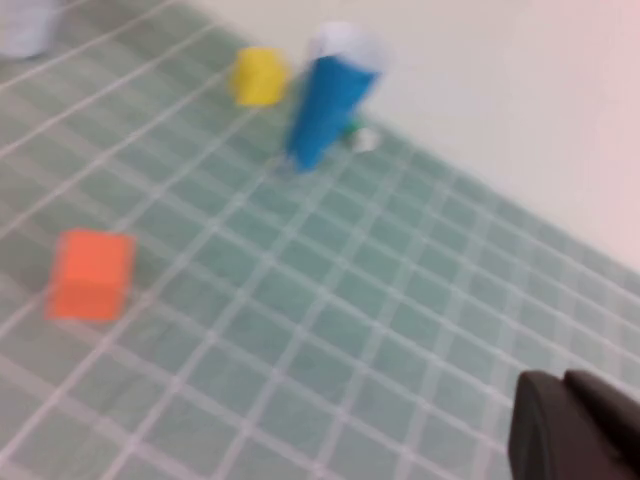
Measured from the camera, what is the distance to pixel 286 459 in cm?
34.8

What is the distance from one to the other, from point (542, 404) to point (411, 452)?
0.306 metres

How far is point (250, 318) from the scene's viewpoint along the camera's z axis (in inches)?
15.91

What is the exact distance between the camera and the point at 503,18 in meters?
0.536

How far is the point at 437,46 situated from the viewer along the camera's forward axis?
1.876ft

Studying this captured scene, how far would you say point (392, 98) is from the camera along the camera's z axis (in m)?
0.619

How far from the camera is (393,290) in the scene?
476mm

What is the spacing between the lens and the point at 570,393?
102 mm

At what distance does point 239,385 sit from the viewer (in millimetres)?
368

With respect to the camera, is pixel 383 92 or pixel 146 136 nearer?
pixel 146 136

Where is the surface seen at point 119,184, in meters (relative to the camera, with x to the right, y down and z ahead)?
(-0.140, -0.046, 0.439)

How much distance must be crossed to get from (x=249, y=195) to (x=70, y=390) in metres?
0.212

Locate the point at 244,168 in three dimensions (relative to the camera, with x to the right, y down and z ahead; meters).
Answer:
(-0.057, -0.066, 0.504)

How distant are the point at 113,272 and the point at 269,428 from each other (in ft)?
0.419

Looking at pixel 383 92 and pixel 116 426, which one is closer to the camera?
pixel 116 426

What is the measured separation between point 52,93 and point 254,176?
16.7 cm

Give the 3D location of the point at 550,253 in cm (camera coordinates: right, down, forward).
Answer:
(23.2, 0.6, 59.5)

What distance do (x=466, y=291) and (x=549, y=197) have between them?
0.180 meters

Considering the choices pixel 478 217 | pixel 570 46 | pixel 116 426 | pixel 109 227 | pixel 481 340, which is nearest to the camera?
pixel 116 426

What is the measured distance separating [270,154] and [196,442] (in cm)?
27.3

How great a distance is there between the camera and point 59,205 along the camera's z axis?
1.336 ft

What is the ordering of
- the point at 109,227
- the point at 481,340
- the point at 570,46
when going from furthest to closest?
1. the point at 570,46
2. the point at 481,340
3. the point at 109,227

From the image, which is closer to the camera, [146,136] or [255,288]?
[255,288]
